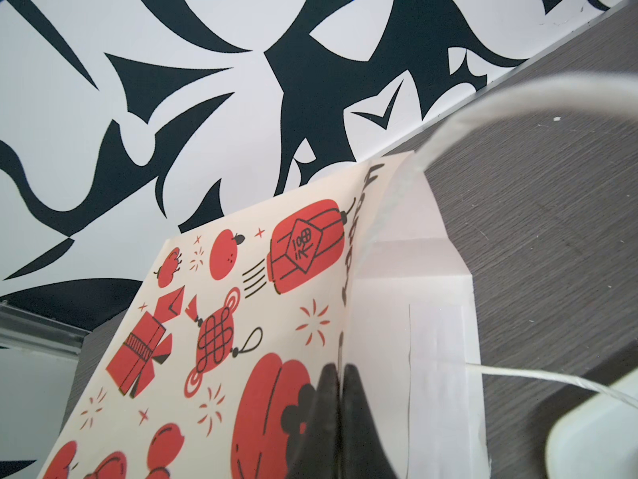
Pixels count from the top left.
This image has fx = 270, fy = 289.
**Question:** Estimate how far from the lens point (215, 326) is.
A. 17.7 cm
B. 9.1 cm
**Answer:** A. 17.7 cm

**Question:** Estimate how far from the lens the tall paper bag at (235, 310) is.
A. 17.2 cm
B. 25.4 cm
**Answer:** A. 17.2 cm

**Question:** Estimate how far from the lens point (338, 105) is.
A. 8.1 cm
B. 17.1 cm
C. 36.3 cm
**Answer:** C. 36.3 cm

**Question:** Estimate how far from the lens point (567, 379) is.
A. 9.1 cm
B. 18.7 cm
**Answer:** B. 18.7 cm

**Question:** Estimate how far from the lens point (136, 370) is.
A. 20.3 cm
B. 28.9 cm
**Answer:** A. 20.3 cm

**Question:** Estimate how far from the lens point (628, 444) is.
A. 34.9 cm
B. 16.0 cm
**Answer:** B. 16.0 cm

